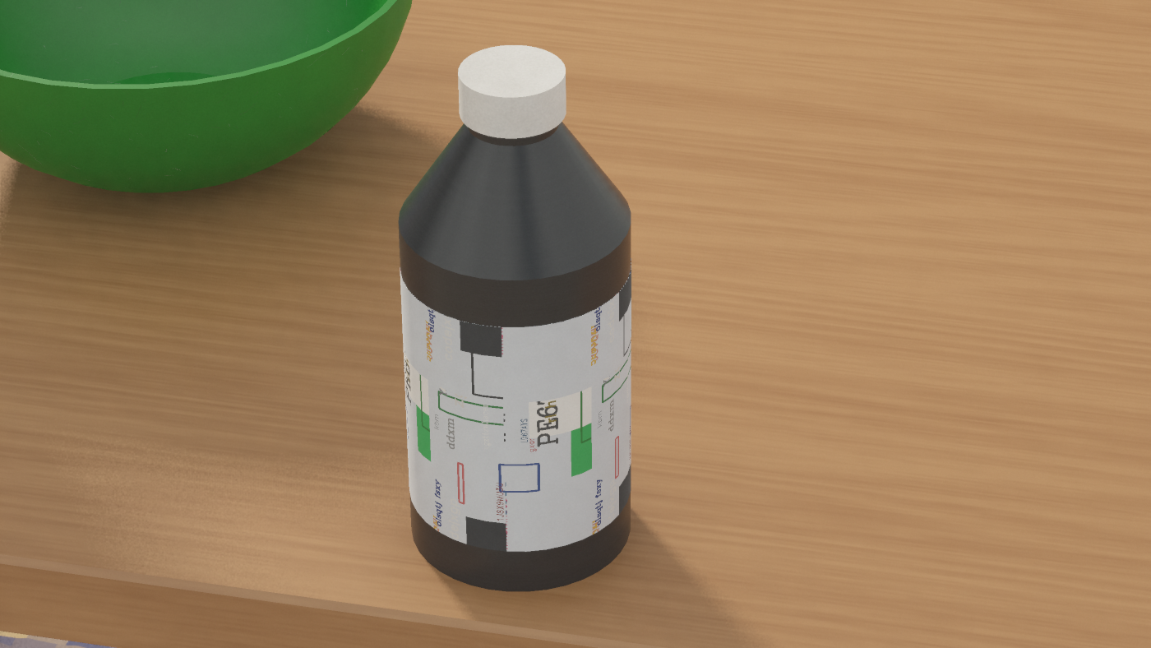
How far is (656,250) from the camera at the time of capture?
1.156m

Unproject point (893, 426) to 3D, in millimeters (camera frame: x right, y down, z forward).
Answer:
(101, 32, 1068)

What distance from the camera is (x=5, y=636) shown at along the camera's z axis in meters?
2.367

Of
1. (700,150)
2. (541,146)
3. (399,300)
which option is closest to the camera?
(541,146)

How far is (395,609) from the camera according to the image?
99.2 centimetres

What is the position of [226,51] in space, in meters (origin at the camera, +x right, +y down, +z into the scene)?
(-0.130, -0.102, 1.261)

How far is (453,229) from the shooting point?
94.3 cm

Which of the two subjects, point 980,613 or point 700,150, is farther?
point 700,150

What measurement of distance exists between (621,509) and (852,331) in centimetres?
14.2

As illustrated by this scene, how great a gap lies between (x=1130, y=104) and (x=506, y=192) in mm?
376

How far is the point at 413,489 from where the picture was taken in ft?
3.297

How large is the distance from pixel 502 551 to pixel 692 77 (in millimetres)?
316

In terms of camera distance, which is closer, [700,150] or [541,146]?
[541,146]

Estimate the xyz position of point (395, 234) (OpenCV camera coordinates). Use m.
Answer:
(-0.062, -0.031, 1.166)

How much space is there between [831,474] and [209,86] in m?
0.245

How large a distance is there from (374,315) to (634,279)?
0.293ft

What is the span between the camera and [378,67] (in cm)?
117.1

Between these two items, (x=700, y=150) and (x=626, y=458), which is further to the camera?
(x=700, y=150)

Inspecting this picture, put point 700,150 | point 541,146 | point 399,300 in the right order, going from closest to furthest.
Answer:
point 541,146 → point 399,300 → point 700,150

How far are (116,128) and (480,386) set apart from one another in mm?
221

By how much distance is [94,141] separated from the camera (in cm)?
112.7

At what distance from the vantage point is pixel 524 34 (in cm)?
128.6

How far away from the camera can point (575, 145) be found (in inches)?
37.49
